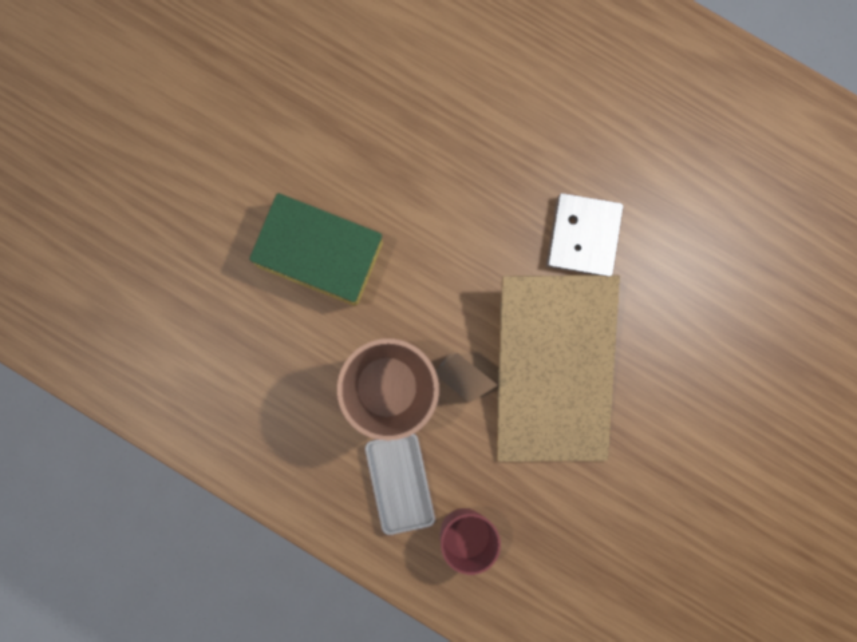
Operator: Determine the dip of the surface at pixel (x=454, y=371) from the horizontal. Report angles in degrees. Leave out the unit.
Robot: 73
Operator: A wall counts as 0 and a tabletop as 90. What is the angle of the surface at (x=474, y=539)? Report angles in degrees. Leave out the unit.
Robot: 90
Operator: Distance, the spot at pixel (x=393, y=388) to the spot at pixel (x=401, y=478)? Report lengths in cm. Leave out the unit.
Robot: 8.0
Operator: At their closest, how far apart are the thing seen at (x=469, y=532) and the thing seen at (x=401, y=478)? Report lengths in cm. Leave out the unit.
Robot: 0.8
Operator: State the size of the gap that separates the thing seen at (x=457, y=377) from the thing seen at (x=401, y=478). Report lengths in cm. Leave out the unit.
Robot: 5.3
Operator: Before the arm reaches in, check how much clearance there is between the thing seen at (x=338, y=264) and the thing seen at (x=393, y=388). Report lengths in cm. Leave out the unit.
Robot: 4.4
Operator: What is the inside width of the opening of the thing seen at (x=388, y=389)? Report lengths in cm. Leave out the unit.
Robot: 7.2
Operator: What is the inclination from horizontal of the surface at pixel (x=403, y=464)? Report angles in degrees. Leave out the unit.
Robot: 0
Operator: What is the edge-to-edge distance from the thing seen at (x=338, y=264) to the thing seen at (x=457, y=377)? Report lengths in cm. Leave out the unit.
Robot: 9.2
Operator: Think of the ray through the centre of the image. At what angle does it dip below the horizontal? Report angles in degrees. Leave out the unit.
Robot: 85
